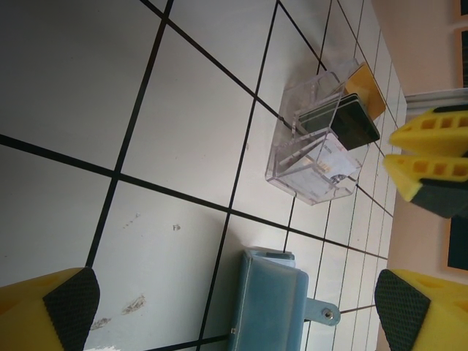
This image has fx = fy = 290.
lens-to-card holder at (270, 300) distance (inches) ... 9
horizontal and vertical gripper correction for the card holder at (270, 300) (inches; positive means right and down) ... (1, 4)
